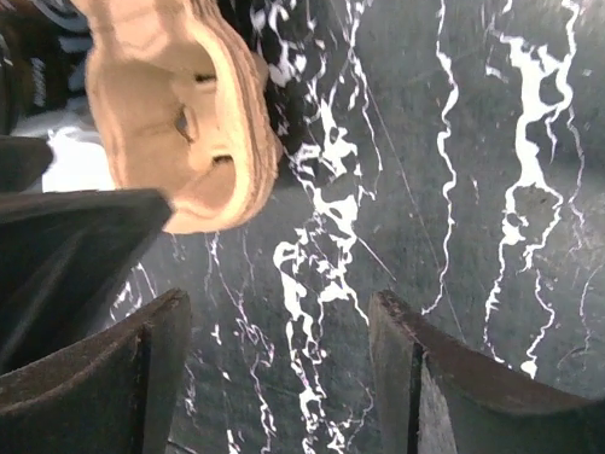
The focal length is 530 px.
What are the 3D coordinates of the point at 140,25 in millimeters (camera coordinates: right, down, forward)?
(-77, -95, 250)

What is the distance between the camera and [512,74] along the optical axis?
0.22 m

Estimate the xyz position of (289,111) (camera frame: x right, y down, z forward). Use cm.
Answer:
(-0.7, -6.3, 29.0)

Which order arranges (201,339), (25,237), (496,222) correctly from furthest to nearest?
(201,339), (496,222), (25,237)

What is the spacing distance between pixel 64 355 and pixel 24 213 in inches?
2.45

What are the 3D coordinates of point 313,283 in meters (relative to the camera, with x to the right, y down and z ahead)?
(0.007, 0.034, 0.318)

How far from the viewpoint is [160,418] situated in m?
0.12

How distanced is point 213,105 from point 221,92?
0.06 metres

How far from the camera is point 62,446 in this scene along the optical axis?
7.0 centimetres

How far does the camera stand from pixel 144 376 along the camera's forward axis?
107 millimetres

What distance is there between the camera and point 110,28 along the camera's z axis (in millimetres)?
265

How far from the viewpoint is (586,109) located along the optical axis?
0.21m

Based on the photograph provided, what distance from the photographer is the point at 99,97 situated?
0.28m

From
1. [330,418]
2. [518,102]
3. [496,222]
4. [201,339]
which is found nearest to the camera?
[518,102]

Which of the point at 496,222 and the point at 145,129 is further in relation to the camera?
the point at 145,129

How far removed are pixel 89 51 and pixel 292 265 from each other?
17.3cm

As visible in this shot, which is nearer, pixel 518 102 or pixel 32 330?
pixel 32 330

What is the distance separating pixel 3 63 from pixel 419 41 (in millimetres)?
203

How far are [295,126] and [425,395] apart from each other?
22.3 cm

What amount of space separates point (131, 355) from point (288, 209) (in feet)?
0.71

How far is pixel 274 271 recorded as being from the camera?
0.33 metres

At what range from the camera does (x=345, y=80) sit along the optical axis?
0.27m

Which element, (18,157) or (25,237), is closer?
(25,237)
